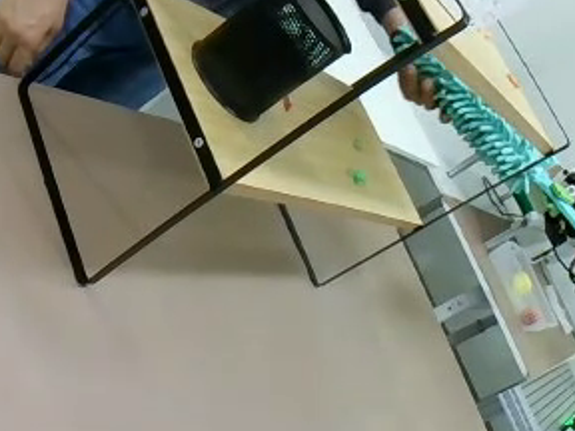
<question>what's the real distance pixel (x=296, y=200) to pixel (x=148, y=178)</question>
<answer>22.6 cm</answer>
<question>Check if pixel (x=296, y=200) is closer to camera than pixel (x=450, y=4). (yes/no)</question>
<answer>No</answer>
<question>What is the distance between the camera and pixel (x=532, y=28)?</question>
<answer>396.3 cm</answer>
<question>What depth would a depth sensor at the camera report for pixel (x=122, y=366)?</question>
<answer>57.8 cm</answer>
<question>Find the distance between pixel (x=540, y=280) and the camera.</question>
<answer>299.1 cm</answer>
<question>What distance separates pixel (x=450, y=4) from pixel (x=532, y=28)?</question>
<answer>387.7 cm</answer>
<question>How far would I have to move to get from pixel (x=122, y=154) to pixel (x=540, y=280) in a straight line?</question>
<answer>259.8 cm</answer>
